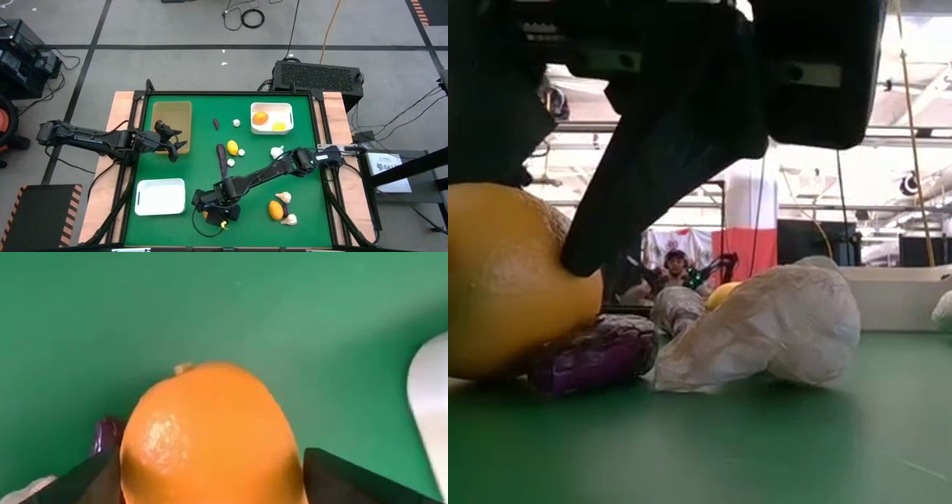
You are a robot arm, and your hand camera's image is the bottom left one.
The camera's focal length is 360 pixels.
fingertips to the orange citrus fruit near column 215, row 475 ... 0.016 meters
